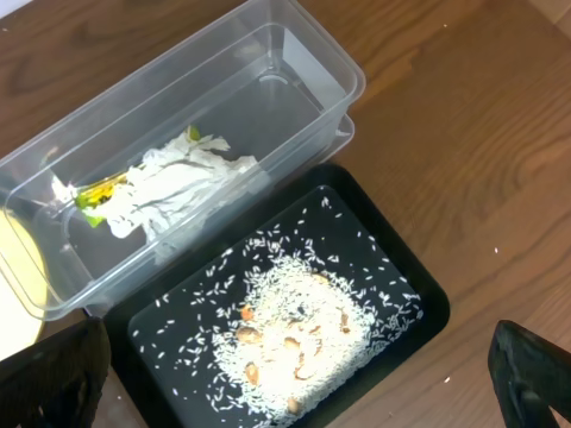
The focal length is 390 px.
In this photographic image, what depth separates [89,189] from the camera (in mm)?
373

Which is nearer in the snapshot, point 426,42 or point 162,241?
point 162,241

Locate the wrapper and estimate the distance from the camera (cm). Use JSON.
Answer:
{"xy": [95, 195], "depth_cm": 37.4}

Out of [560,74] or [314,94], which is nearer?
[314,94]

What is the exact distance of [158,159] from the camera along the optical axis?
378mm

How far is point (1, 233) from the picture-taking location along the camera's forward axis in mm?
307

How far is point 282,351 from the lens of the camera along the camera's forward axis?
368mm

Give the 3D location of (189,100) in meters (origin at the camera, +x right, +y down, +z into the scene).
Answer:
(-0.099, -0.118, 0.400)

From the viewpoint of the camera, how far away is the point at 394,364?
1.188ft

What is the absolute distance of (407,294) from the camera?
0.384m

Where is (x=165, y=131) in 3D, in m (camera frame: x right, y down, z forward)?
(-0.124, -0.086, 0.403)

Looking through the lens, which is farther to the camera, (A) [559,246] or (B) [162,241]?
(A) [559,246]

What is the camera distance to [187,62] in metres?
0.353

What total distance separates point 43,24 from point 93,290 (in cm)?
36.4

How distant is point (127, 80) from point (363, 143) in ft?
0.798

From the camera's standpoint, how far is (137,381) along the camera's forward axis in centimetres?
35.8

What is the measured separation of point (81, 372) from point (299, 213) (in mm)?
323

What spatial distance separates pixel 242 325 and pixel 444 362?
20.0 cm
